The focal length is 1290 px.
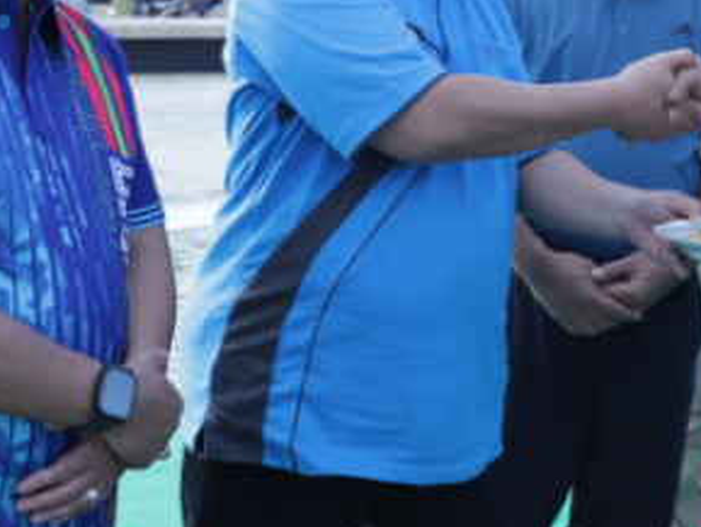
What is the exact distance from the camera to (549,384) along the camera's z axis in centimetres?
323

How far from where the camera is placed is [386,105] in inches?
93.2

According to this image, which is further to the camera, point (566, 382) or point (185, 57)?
point (185, 57)

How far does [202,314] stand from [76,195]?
1.83 feet

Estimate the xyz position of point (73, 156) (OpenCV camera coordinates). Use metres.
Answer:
(-0.44, -0.17, 2.14)

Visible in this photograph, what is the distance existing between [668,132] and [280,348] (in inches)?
40.6

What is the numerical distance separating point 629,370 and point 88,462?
1572 millimetres

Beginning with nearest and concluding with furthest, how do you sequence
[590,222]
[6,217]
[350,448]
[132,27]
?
[6,217], [350,448], [590,222], [132,27]

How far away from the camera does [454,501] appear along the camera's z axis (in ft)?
8.67

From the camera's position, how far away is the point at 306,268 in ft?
8.10

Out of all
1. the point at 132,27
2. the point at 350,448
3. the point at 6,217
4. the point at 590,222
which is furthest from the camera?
the point at 132,27

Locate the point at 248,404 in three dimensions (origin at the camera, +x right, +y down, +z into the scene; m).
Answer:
(-0.19, 0.26, 2.51)

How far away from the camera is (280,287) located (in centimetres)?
249

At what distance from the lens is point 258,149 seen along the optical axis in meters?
2.55

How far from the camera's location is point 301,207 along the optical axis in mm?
2487

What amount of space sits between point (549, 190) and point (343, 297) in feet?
2.53

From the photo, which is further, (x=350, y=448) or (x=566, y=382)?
(x=566, y=382)

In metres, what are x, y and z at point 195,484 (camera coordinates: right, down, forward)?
(-0.30, 0.43, 2.59)

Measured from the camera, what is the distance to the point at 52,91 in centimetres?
214

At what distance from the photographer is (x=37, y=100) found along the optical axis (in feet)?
6.86

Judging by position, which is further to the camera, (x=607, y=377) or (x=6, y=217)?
(x=607, y=377)

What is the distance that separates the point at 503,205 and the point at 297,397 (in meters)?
0.59

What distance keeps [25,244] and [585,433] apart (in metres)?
1.73
